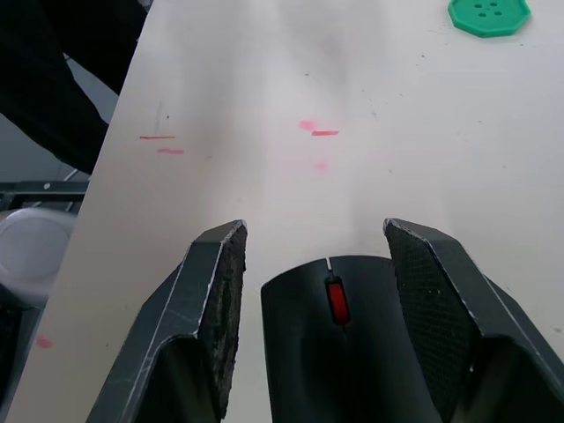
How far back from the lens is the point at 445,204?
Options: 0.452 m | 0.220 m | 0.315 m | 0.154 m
0.154 m
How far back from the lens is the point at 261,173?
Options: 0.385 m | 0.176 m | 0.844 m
0.176 m
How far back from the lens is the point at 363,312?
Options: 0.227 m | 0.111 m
0.111 m
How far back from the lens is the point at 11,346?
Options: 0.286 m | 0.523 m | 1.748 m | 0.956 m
0.286 m
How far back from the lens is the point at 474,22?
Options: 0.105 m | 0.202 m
0.202 m
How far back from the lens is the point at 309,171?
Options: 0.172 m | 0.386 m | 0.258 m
0.172 m
